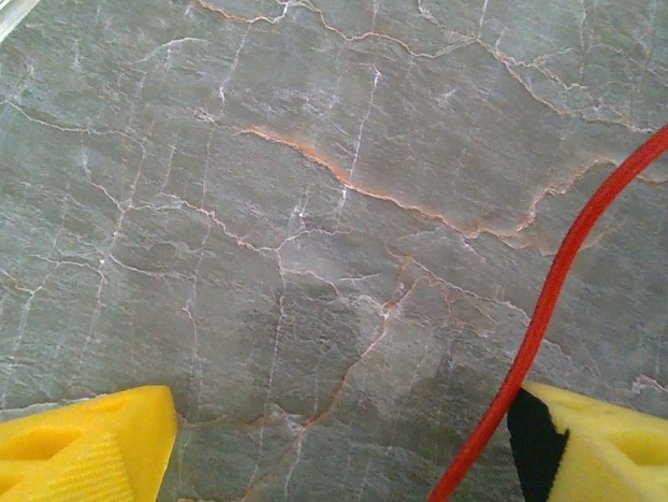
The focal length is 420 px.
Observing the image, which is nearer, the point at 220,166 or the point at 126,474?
the point at 126,474

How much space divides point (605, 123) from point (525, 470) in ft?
0.33

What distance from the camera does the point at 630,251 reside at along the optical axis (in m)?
0.12

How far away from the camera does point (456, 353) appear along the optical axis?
0.353 ft

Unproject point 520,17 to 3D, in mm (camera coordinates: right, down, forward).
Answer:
(57, -71, 128)

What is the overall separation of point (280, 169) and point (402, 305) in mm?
48

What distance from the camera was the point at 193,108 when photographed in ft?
0.38

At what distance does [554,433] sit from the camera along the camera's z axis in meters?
0.07

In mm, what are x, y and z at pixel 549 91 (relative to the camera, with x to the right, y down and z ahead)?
(64, -47, 124)

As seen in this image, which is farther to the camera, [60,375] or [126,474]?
[60,375]

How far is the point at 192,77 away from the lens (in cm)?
11.6

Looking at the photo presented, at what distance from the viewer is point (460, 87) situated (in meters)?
0.12

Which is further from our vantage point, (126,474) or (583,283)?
(583,283)

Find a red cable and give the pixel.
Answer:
(551,303)

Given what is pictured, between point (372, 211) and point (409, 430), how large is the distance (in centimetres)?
5.6

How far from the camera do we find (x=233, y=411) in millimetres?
101

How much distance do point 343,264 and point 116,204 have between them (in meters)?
0.06

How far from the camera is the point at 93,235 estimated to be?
4.16 inches
